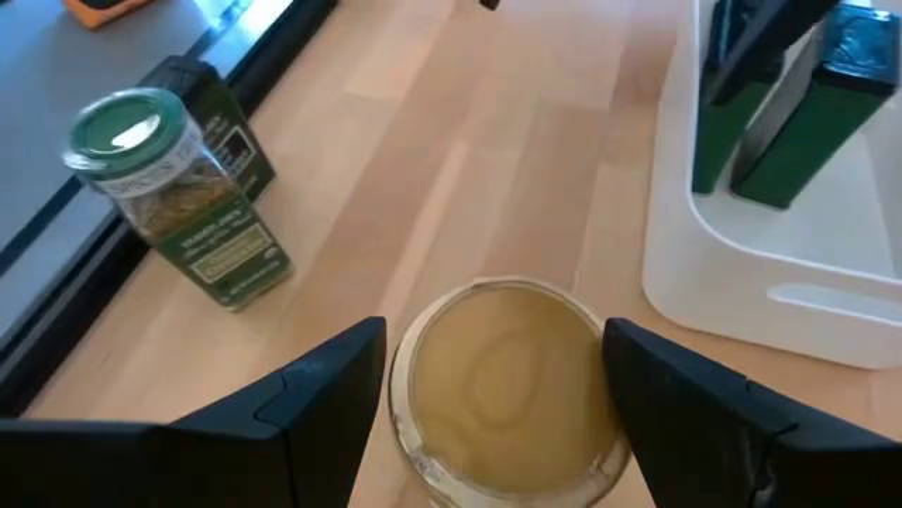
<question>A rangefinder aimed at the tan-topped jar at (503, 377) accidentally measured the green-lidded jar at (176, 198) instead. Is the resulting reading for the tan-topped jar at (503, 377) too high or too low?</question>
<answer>Too high.</answer>
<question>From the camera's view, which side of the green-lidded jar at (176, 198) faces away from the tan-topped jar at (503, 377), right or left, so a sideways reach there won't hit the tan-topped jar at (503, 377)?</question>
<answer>Left.</answer>
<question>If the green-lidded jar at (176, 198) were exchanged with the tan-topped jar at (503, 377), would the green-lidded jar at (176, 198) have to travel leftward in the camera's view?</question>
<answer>No.</answer>
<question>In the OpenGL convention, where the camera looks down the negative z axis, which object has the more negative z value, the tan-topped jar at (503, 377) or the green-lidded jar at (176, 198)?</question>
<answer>The green-lidded jar.</answer>
